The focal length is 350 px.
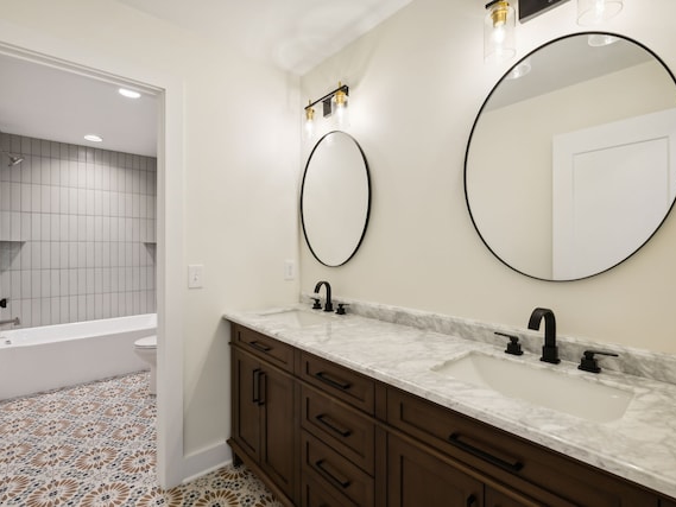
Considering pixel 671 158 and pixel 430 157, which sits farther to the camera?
pixel 430 157

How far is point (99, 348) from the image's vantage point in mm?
3179

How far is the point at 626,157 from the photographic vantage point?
3.72 ft

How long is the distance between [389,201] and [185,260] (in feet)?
3.77

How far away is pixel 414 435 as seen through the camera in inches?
40.9

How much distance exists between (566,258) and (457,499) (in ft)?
2.81

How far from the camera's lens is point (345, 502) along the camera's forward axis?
1267 mm

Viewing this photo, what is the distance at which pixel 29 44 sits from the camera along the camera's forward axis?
55.8 inches

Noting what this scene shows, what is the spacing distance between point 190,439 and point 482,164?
2.05 metres

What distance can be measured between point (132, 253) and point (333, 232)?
3.25 metres

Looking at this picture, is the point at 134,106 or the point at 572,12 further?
the point at 134,106

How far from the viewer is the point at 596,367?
113 centimetres

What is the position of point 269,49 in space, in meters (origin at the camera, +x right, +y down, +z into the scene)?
(-0.42, -1.23, 2.09)

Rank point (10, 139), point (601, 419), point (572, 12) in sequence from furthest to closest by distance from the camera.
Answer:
point (10, 139) > point (572, 12) > point (601, 419)

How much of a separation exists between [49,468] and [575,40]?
320 cm

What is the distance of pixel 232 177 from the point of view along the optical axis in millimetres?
2063

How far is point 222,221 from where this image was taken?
2036 millimetres

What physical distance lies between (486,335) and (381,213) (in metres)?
0.80

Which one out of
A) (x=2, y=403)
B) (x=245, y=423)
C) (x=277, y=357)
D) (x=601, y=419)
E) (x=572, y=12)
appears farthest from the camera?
(x=2, y=403)

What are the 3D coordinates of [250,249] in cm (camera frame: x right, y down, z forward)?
(-55, -2, 216)

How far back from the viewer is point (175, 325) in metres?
1.83

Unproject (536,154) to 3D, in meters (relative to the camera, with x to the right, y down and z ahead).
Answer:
(0.73, -0.36, 1.33)

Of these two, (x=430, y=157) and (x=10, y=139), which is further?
(x=10, y=139)
